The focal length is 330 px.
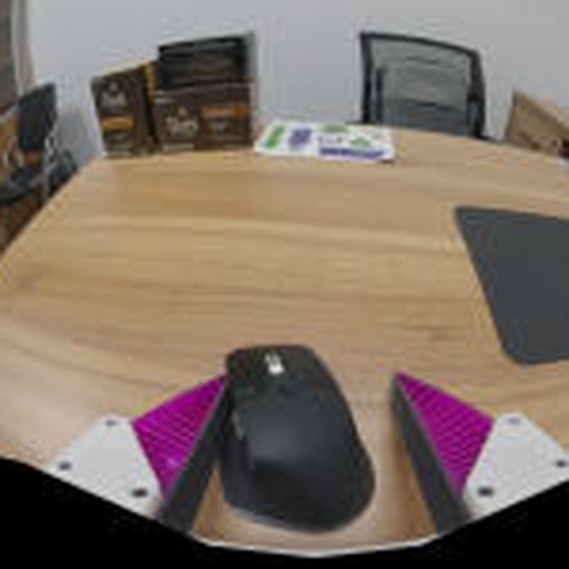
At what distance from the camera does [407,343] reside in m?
0.22

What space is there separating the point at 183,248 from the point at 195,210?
6.3 centimetres

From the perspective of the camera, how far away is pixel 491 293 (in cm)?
24.3

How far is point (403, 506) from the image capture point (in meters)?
0.14

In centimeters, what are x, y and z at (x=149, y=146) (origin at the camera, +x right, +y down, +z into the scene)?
(-21.3, -20.7, 45.1)

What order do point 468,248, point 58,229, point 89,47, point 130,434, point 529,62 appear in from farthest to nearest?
point 89,47
point 529,62
point 58,229
point 468,248
point 130,434

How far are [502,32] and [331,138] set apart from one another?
4.786ft

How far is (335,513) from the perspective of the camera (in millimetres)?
129

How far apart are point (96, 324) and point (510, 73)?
1.88 metres

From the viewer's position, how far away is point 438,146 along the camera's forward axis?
45.6 centimetres

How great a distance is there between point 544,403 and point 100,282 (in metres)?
0.38

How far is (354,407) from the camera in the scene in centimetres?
19.3

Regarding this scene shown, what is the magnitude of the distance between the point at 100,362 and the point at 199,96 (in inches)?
14.14

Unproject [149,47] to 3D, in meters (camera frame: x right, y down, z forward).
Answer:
(-0.764, -1.231, 1.321)

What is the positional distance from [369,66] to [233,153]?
66.8 cm

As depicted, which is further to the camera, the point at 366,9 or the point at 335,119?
the point at 335,119

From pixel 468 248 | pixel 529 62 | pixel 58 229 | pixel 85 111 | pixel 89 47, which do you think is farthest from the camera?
pixel 85 111

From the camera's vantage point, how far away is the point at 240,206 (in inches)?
13.71

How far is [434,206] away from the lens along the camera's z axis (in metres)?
0.34

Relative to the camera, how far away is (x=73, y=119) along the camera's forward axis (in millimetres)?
1643

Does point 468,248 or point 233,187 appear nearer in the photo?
point 468,248

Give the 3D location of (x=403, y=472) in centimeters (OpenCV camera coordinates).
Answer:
(6.5, 11.1, 16.0)

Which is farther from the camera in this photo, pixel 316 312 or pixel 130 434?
pixel 316 312
